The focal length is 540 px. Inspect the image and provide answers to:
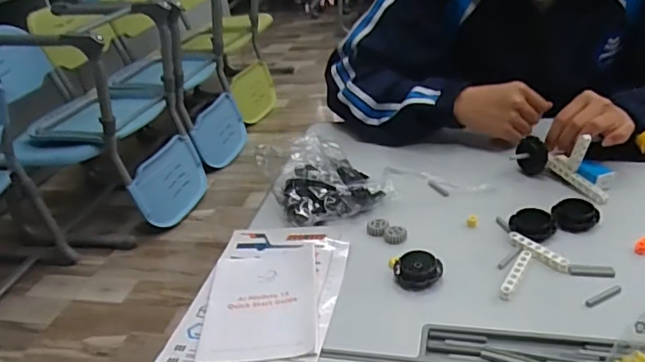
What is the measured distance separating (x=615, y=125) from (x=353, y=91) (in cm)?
34.3

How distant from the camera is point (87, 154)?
1.565 m

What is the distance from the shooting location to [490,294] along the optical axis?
50.9 centimetres

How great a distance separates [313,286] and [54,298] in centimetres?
133.0

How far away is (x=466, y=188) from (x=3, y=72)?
1518mm

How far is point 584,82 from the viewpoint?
84.1cm

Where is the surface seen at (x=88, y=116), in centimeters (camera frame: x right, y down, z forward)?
(-72.5, -20.0, 166.5)

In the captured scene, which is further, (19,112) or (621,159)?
(19,112)

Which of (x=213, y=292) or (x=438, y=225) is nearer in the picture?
(x=213, y=292)

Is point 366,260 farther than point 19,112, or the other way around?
point 19,112

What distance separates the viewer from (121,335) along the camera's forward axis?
138.2 centimetres

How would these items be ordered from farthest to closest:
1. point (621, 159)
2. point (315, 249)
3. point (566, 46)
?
point (566, 46), point (621, 159), point (315, 249)

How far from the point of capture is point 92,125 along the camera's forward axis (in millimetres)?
1647

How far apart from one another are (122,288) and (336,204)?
104.2 cm

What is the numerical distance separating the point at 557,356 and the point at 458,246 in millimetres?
160

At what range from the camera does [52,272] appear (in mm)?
1582

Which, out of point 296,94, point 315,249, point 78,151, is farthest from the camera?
point 296,94

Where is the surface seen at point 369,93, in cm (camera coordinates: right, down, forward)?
(6.8, -12.7, 78.5)

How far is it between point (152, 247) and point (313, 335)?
49.08 inches

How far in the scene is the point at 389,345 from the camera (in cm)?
47.2

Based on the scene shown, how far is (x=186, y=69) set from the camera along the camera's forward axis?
196.5 cm

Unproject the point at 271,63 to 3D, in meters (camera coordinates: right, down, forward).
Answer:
(-0.265, -0.617, 2.811)

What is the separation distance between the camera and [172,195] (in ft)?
5.598
